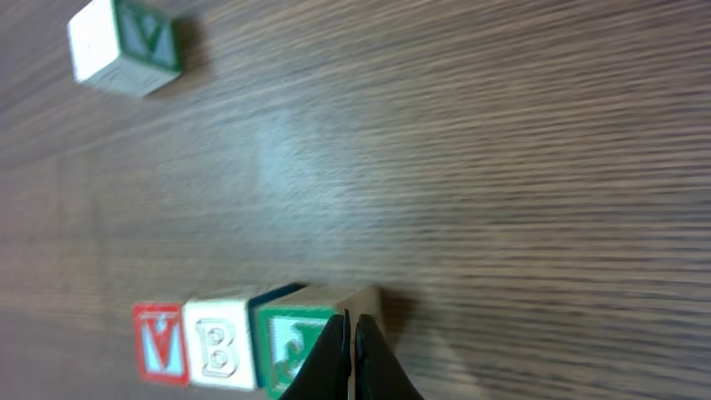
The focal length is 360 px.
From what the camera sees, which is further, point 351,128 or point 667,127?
point 351,128

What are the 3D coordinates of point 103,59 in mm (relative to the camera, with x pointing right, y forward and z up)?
(-103, 148, 58)

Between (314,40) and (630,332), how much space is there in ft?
0.451

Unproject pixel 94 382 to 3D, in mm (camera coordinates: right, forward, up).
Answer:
(-150, 207, -107)

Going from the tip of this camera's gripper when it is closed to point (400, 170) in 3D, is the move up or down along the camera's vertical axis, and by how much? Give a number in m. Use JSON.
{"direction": "up", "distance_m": 0.044}

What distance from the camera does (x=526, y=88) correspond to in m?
0.106

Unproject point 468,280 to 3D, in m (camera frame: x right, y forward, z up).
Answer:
(0.037, 0.114, -0.026)

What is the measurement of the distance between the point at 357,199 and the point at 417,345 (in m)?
0.054

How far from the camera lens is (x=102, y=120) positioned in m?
0.199

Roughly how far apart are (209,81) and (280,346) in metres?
0.120

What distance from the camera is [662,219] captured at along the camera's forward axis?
0.092 meters

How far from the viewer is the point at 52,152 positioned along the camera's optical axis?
22.3 centimetres

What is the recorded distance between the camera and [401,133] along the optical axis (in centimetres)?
12.3

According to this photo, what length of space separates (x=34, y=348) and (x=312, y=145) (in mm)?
250

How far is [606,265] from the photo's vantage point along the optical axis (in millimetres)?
98

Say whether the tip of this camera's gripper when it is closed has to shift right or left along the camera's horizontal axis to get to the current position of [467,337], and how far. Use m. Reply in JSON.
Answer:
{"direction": "right", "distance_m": 0.037}

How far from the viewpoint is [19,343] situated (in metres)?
0.247

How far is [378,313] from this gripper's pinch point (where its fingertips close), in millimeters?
33

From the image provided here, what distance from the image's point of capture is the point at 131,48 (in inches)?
5.89

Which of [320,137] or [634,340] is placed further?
[320,137]

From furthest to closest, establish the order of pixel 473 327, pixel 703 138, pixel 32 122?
pixel 32 122
pixel 473 327
pixel 703 138

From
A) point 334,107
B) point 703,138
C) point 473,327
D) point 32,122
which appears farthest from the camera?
point 32,122

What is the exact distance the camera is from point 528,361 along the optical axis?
10.7 centimetres

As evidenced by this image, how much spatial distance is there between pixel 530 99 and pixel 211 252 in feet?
0.462

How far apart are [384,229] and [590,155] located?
65 mm

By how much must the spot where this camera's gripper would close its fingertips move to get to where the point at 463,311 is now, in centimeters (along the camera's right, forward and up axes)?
(3.6, 2.0, -0.1)

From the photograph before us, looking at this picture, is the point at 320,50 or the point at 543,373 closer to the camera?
the point at 543,373
